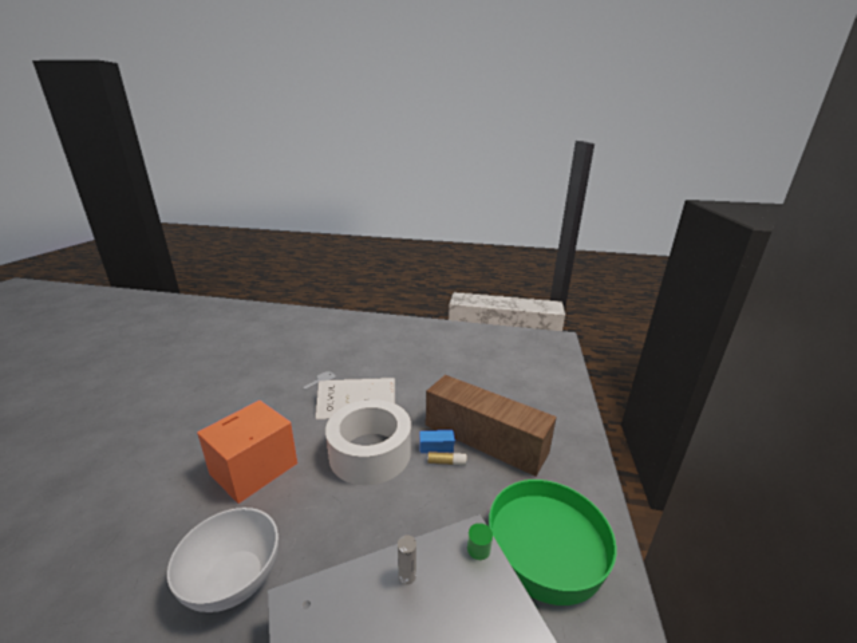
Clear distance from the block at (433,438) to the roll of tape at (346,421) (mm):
13
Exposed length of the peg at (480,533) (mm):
21
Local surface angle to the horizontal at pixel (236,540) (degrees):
46
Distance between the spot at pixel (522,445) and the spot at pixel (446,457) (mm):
99
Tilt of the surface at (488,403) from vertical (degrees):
90
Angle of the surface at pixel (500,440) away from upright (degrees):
0
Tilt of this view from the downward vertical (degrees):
64
